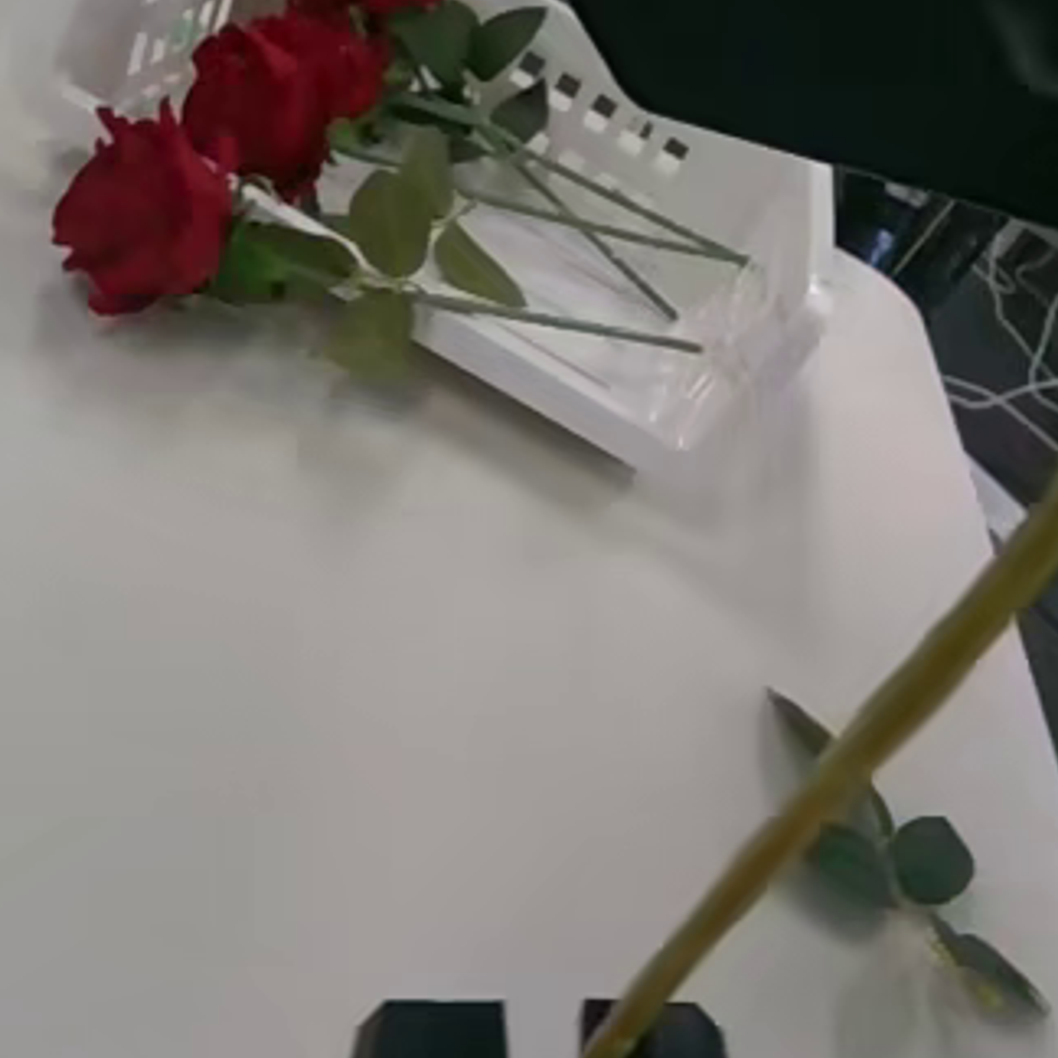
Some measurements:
A gripper closing on the red flower at (x=142, y=213) needs an opening of about 7 cm.
The real-world width of the red bloom at (x=246, y=96) is close to 6 cm.
Of the red bloom at (x=246, y=96) and the red flower at (x=142, y=213), the one in front from the camera's view is the red flower.
